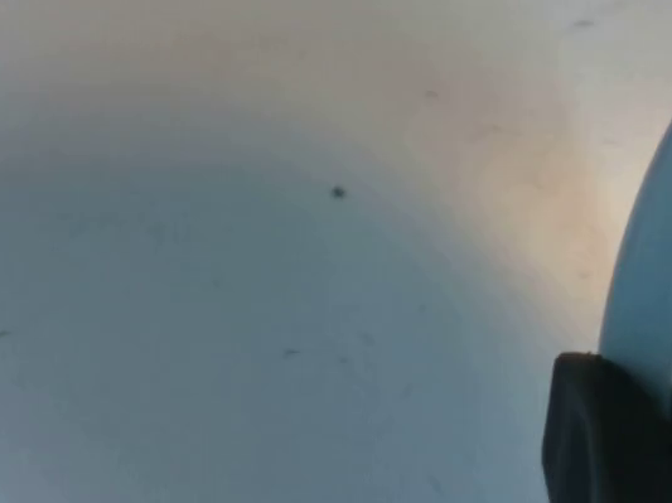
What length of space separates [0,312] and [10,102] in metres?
0.05

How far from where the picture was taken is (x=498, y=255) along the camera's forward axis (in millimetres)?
222

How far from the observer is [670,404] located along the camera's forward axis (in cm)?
9.6

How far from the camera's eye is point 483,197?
0.22 metres

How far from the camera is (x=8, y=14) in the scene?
0.18m

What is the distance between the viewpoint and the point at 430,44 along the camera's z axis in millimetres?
224

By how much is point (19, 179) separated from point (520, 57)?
15.0 centimetres

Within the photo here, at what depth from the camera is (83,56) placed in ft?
0.59

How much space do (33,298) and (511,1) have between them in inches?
6.55

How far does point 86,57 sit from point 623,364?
139 mm

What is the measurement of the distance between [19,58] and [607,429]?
15.0cm

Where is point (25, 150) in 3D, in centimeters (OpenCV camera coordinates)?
(-7.0, -2.3, 17.2)

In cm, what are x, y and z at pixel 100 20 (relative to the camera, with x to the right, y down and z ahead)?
(-5.7, -5.6, 18.5)

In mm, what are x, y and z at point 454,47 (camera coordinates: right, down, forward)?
(35, -60, 227)

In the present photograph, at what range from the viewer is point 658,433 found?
0.09 m

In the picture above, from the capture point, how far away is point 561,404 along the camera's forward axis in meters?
0.11

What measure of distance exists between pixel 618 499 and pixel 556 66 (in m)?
0.20

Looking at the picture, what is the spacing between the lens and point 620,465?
80 millimetres
